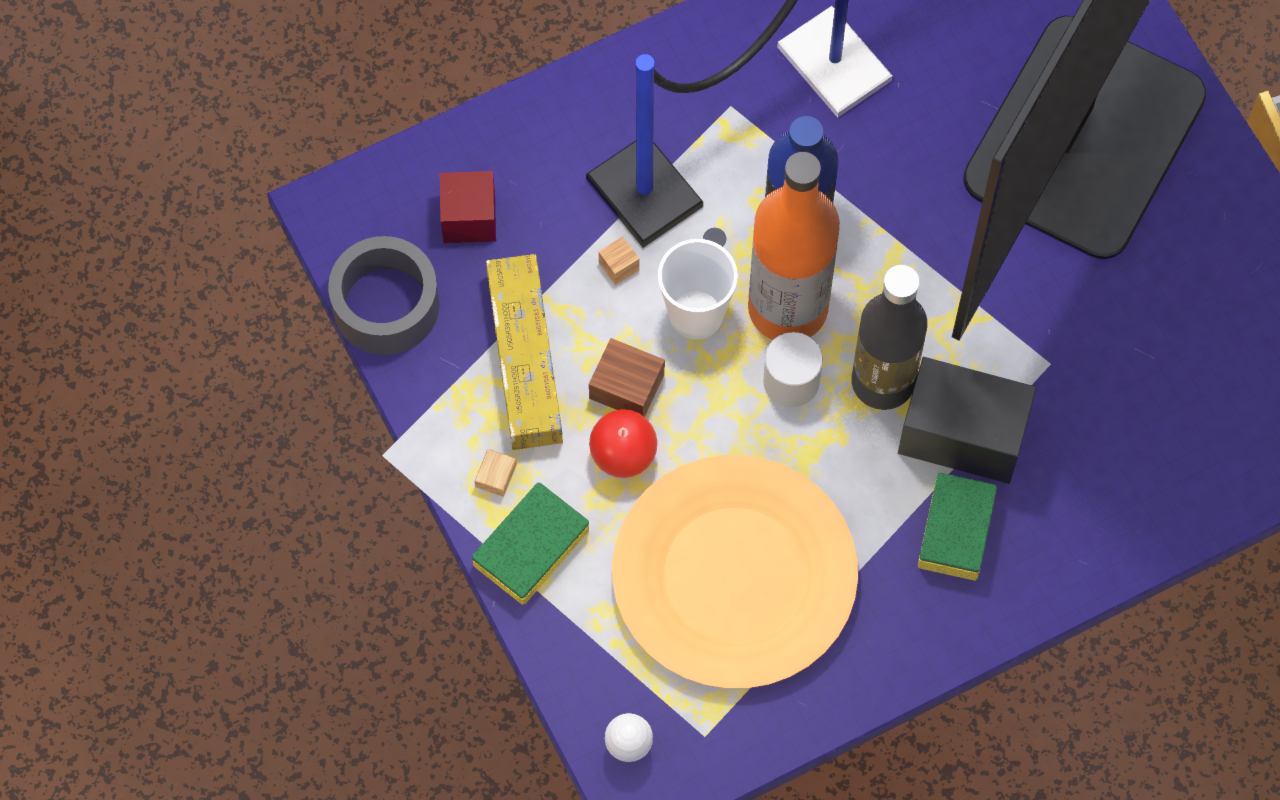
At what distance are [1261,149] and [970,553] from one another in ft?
1.689

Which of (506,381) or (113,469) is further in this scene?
(113,469)

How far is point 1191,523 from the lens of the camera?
2.994 metres

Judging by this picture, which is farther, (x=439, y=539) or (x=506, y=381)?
(x=439, y=539)

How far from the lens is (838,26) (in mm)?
3079

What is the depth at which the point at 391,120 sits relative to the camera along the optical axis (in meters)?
4.018

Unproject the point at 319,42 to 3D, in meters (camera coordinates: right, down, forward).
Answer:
(-0.398, -0.444, 4.057)

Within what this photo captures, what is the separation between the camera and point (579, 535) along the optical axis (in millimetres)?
2971

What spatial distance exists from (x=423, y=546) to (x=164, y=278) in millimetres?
469

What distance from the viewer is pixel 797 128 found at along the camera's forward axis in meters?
2.920

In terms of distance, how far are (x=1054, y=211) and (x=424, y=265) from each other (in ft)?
1.966

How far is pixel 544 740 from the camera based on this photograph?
12.237 feet

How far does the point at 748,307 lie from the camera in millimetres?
3067

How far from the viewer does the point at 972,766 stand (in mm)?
3719

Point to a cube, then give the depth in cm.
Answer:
(467, 207), 305.5 cm

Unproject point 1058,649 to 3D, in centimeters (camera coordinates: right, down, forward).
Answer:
(48.3, 28.8, 376.9)

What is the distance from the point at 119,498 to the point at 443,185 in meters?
0.939
